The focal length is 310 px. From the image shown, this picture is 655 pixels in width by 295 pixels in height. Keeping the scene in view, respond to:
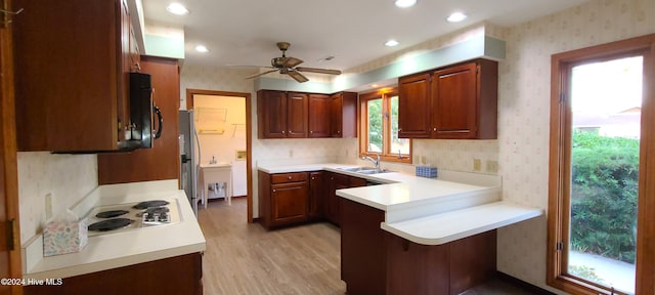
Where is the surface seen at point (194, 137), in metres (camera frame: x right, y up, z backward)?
(-1.78, 0.13, -4.10)

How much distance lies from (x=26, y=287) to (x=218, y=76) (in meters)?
3.73

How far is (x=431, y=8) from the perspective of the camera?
2.45 m

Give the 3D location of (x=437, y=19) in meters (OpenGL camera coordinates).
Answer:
(0.96, 1.11, -2.68)

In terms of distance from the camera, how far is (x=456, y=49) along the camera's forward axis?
287 centimetres

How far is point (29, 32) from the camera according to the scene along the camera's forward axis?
42.5 inches

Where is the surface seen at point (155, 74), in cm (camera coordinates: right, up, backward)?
(-147, 62, -261)

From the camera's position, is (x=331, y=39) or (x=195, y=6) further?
(x=331, y=39)

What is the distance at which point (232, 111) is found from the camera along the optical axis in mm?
6555

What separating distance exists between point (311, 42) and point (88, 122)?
252 cm

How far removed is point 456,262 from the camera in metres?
2.62

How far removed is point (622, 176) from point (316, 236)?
315 cm

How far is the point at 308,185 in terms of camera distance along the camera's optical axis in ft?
14.9

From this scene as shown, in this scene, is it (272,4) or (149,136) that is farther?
(272,4)

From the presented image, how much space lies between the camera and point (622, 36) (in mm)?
2135

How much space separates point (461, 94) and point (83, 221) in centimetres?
293

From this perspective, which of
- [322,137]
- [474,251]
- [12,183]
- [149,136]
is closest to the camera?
[12,183]

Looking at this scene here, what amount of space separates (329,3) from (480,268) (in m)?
2.67

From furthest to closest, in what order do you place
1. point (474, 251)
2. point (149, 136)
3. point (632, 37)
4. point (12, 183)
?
1. point (474, 251)
2. point (632, 37)
3. point (149, 136)
4. point (12, 183)

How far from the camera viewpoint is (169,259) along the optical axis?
1457 millimetres

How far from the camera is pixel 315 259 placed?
3377 mm

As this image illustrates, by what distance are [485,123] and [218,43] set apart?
2834mm

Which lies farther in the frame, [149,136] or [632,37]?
[632,37]
